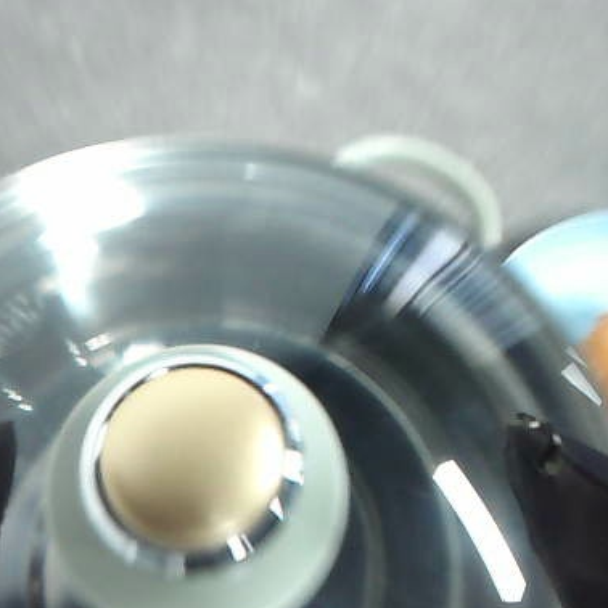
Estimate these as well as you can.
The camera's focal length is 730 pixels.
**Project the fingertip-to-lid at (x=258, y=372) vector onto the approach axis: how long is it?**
Approximately 3.5 cm.

